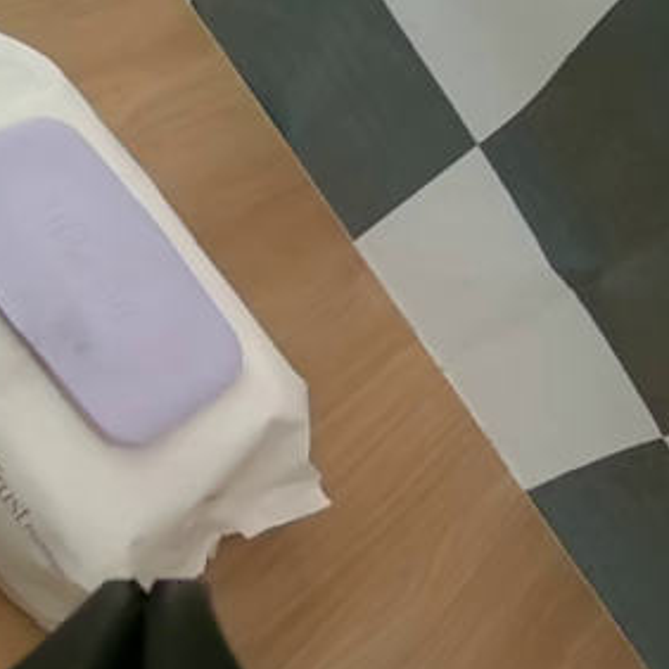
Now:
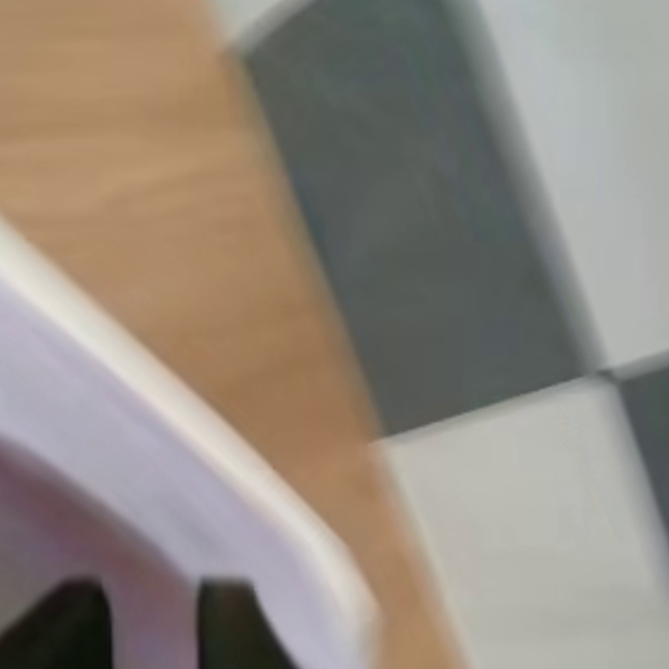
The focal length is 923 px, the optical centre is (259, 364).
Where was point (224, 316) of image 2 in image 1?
[220, 177]
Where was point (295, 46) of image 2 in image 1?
out of view
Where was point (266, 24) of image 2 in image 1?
out of view
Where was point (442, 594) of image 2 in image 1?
[417, 334]
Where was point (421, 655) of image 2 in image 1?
[411, 379]
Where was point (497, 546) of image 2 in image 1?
[441, 287]
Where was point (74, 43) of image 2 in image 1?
[77, 19]
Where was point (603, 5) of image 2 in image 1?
out of view
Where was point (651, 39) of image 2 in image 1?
out of view
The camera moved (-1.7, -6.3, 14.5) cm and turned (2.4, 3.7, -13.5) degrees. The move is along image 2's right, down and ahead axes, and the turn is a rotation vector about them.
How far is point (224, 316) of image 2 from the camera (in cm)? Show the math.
Same point in image 1: (220, 177)
Lens distortion: small
Without the rotation = (220, 177) rotated by (-2.4, -3.7, 13.5) degrees = (201, 205)
Shift in y = 205 - 316 = -111 px
Pixels from centre = 205 - 364 = -159 px
Depth = (focal length × move down - pixels from centre × move ahead) / shift = (923 × (-6.3) - (-159) × 14.5) / (-111) = (-5814.9 - (-2305.5)) / (-111) = -3509.4 / (-111) = 31.6 cm
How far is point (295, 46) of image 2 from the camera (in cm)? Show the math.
Same point in image 1: out of view, so can't triangulate
Depth by eye ≈ 32.1 cm
